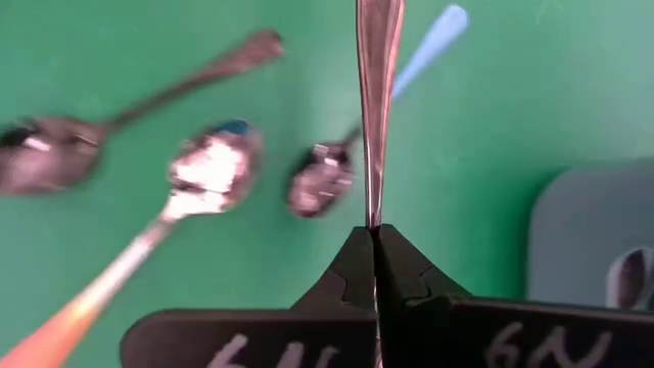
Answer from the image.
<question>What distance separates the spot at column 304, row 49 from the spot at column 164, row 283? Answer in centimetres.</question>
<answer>17.1 cm</answer>
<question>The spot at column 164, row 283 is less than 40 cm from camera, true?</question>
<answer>Yes</answer>
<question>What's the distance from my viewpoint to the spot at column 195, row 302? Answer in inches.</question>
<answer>8.2 in</answer>
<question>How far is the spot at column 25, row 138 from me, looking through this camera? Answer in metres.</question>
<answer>0.170 m</answer>
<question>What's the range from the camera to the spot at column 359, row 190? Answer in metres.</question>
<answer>0.224 m</answer>
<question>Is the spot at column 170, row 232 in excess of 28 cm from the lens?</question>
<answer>No</answer>
